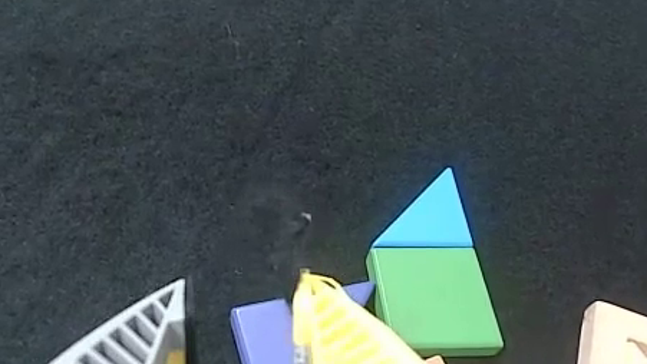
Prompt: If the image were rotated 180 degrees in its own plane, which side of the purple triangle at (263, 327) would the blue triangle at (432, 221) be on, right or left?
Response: left

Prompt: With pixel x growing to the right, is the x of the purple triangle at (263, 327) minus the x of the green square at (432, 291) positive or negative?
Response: negative

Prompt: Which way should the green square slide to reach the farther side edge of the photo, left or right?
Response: left

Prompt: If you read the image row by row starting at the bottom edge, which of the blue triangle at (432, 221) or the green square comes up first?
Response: the green square

